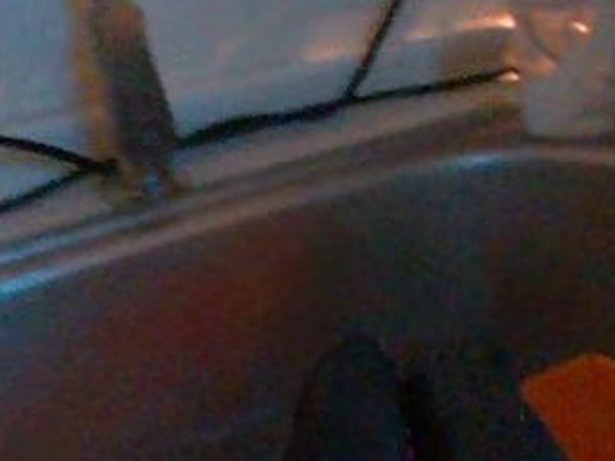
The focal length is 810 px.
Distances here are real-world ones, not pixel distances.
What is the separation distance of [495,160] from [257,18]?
0.516 feet

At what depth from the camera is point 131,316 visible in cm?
35.9

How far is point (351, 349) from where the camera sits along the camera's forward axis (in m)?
0.088

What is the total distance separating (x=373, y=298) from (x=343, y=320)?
0.020 meters

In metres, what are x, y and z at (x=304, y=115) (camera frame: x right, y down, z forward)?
(-0.002, -0.067, 0.482)

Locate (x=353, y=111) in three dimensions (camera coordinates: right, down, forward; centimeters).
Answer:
(2.8, -7.1, 49.1)

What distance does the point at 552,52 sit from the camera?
42.8 cm

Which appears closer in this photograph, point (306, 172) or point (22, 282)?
point (22, 282)

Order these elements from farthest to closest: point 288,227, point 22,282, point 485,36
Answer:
point 485,36 > point 288,227 > point 22,282

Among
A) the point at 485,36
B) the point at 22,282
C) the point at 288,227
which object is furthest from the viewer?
the point at 485,36

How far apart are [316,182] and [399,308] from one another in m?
0.083

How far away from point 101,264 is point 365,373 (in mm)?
284

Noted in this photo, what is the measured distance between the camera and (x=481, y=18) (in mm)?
546

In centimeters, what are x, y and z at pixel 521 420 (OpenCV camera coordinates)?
(2.0, 1.8, 7.2)

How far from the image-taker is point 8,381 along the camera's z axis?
336 mm

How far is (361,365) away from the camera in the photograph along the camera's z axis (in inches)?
3.30

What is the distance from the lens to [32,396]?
342mm

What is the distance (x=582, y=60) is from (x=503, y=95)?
0.071m

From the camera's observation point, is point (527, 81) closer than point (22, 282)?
No

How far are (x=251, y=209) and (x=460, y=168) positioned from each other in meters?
0.118

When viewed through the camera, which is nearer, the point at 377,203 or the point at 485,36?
the point at 377,203

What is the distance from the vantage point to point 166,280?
1.197 feet

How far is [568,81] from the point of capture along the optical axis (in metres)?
0.432
